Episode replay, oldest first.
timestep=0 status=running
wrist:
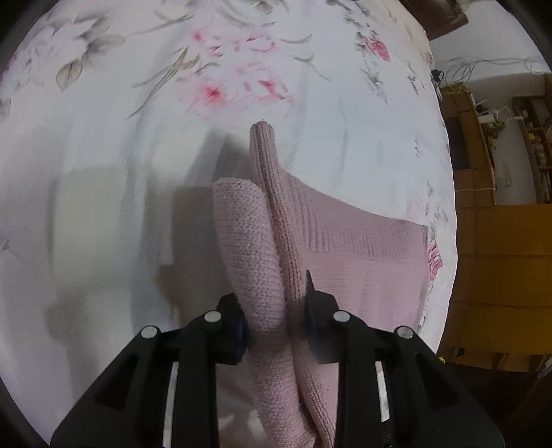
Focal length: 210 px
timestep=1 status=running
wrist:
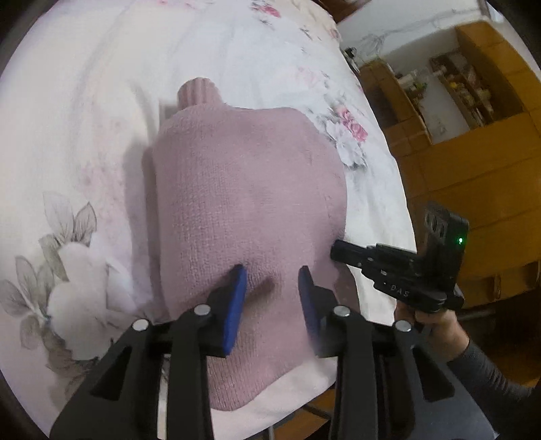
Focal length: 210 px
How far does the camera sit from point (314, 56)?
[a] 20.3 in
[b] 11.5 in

a

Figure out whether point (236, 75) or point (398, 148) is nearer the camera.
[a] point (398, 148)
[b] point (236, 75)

b

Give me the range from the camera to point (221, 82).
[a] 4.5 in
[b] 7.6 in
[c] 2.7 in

b

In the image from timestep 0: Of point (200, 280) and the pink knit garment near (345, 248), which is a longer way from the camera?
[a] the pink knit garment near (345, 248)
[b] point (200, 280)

a

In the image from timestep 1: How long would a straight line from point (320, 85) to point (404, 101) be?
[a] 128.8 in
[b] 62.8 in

b

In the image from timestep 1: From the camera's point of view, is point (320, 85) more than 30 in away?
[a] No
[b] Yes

a

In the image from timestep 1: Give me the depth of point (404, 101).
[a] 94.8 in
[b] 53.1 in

b

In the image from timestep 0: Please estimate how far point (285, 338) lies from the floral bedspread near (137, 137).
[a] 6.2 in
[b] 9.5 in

a

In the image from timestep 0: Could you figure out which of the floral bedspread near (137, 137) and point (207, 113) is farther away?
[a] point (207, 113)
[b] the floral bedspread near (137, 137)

a

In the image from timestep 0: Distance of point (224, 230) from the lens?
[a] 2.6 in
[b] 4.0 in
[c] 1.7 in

b

